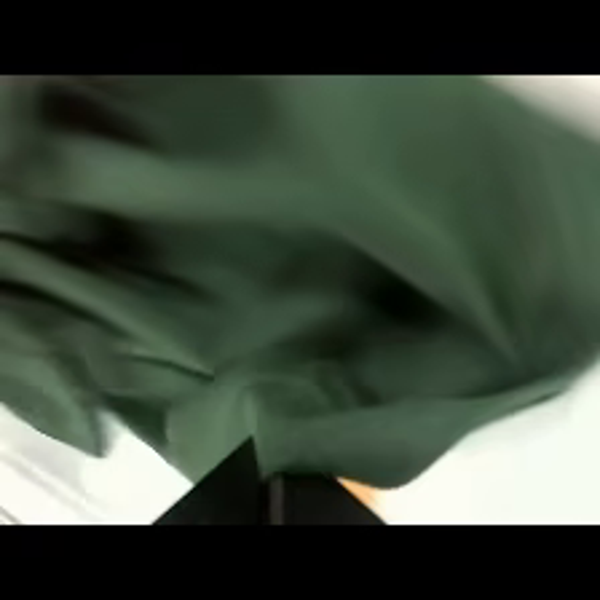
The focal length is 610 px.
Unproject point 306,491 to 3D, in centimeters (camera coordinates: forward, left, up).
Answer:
(14.8, -1.1, -3.8)

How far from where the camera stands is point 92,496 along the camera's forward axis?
0.437 metres

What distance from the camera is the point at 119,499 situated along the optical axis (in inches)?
16.20

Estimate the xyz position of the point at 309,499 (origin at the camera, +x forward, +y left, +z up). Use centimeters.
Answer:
(14.3, -1.1, -3.9)

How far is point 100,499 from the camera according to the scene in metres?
0.429

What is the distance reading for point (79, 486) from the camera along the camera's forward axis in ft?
1.462

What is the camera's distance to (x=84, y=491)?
44.3 centimetres

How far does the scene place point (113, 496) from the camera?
16.34 inches

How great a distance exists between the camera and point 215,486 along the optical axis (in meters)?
0.148

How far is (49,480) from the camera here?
47.7 centimetres

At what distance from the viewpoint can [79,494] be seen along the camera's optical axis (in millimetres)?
450
